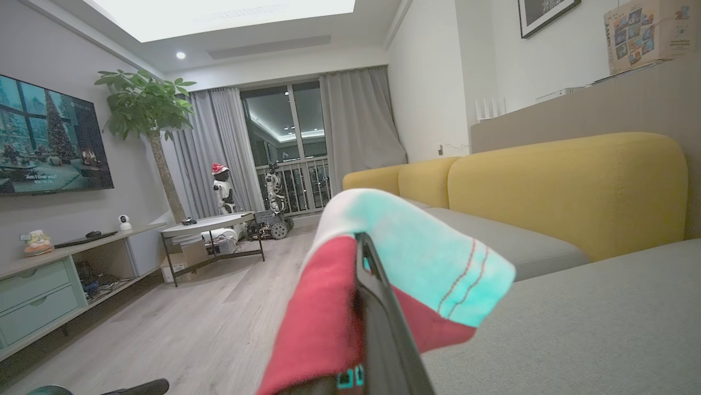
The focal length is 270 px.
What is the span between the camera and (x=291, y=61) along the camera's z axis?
3757 millimetres

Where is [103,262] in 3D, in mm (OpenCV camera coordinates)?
(-1776, 460, 1947)

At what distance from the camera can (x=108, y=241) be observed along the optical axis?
72.08 inches

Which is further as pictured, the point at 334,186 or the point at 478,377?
the point at 334,186

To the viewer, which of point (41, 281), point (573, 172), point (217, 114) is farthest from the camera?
point (217, 114)

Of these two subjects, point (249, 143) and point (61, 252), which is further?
point (249, 143)

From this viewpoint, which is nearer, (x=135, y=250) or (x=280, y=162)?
(x=135, y=250)

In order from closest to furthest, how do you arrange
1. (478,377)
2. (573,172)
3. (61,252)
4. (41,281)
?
(478,377) → (573,172) → (41,281) → (61,252)

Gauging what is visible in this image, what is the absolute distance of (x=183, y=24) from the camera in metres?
2.783

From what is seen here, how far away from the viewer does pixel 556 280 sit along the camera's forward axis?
2.123 feet

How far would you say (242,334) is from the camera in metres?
1.341

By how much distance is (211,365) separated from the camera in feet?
3.713

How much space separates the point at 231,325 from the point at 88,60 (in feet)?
8.782

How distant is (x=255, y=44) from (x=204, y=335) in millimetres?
3451

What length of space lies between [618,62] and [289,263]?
2348mm

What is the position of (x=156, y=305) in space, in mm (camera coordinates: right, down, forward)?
(-1348, 748, 1898)

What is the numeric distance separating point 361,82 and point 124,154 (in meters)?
2.865

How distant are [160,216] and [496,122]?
10.507 feet

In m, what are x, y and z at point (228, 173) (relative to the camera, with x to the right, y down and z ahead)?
(-1.552, -0.329, 3.532)

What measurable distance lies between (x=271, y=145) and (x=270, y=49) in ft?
4.254

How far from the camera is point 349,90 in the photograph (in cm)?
379.0

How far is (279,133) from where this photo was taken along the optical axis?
4.133m

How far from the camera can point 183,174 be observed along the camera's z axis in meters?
3.435
